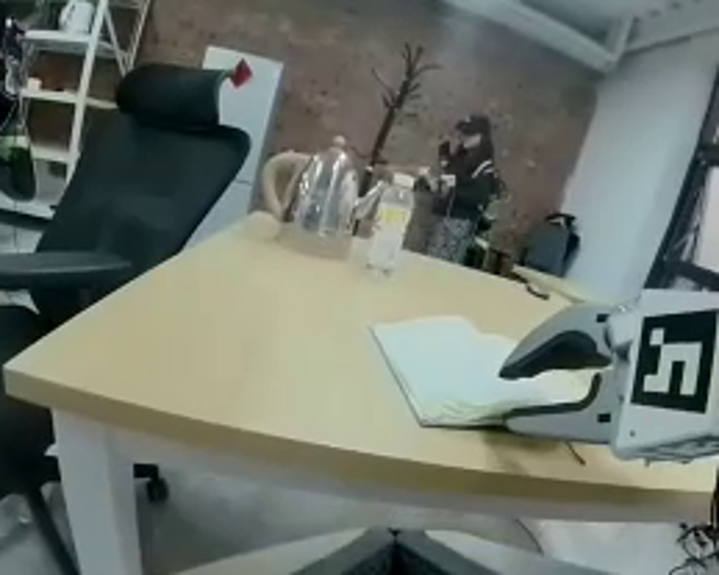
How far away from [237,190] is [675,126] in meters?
3.250

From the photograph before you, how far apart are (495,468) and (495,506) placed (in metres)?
0.039

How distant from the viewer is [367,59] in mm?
3383

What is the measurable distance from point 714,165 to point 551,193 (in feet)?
4.900

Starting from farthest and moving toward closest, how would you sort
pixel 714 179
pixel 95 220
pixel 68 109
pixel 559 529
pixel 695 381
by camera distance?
pixel 68 109, pixel 714 179, pixel 559 529, pixel 95 220, pixel 695 381

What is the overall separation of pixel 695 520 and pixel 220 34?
4.100m

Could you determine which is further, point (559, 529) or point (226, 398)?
point (559, 529)

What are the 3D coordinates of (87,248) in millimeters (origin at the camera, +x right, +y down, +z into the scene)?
(-630, -100, 889)

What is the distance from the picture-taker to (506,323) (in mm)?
742

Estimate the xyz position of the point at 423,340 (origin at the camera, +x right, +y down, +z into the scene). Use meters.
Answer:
(0.075, 0.062, 0.486)

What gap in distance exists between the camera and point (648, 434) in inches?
7.01

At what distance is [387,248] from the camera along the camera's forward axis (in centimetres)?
80.2

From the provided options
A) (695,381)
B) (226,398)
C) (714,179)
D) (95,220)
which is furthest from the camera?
(714,179)

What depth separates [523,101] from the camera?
3509 mm

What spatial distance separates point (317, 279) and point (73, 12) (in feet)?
11.601

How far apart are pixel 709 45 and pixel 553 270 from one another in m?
2.158

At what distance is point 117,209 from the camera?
2.968 ft

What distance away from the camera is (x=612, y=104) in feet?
10.873

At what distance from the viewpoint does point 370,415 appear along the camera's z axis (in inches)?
12.93

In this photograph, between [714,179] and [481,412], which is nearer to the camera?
[481,412]

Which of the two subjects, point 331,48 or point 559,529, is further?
point 331,48

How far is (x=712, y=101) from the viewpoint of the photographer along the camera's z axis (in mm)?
2426

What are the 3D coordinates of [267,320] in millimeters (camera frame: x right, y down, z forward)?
(-101, 36, 455)
